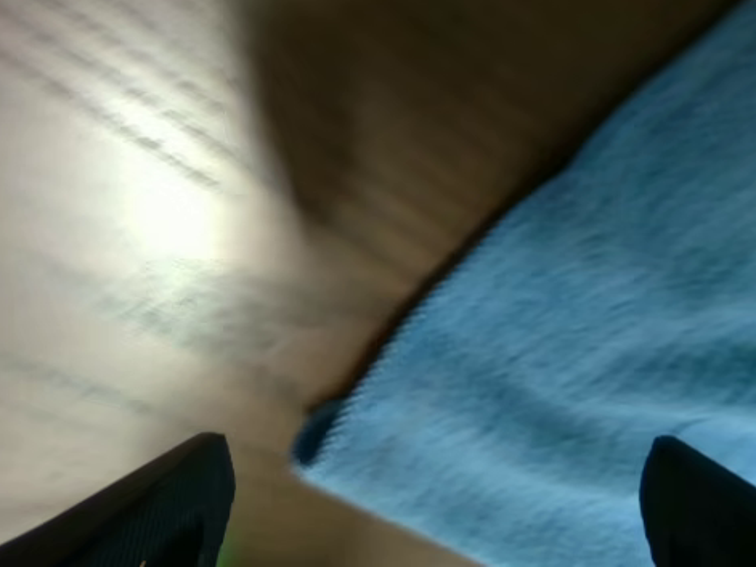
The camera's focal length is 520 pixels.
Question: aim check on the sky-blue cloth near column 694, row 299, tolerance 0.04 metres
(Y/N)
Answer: N

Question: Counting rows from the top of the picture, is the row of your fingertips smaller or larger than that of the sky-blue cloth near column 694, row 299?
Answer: larger

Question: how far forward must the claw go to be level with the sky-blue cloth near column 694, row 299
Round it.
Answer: 3 inches

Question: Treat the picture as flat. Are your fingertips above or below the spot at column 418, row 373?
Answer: below

